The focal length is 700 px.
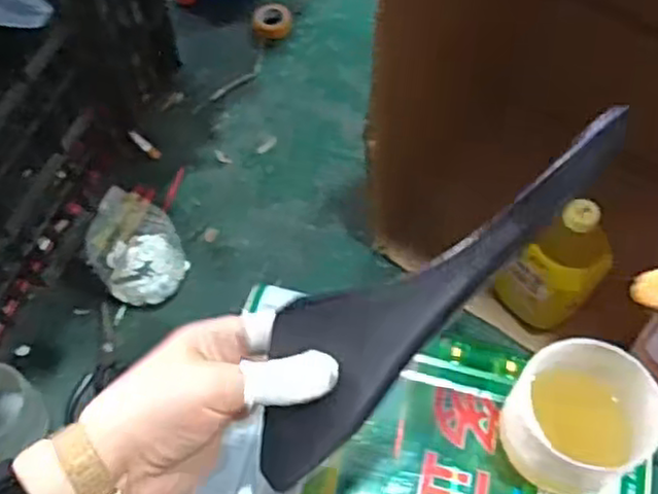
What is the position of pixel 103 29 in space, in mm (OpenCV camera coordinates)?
(-280, -271, 862)

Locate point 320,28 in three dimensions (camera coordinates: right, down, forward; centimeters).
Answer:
(-1.4, -36.2, 116.2)

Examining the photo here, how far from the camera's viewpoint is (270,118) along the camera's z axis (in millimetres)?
1029

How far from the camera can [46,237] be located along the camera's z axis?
2.890 ft

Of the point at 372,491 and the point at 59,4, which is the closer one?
the point at 372,491

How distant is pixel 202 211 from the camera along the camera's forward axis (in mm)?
978

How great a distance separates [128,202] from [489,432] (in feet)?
1.966

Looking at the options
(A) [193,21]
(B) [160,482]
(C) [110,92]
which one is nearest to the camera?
(B) [160,482]

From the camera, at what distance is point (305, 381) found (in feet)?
1.073

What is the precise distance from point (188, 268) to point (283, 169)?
21.1 centimetres

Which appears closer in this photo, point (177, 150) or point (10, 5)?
point (10, 5)

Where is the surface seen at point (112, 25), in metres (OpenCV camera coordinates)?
(-0.275, -0.282, 0.881)

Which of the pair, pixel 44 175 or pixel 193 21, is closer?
pixel 44 175

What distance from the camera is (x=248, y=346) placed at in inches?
14.42

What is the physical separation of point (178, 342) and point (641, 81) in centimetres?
71.5

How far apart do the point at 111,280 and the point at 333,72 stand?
1.656ft

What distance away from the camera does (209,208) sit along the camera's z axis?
0.976 m

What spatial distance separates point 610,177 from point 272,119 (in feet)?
1.533

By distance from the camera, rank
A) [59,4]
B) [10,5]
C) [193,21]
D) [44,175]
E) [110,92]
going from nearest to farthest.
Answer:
[10,5], [59,4], [44,175], [110,92], [193,21]

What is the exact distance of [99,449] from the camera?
30.5 centimetres

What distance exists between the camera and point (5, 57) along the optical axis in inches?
27.32

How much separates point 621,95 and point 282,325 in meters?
0.682

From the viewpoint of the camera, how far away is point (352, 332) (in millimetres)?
332
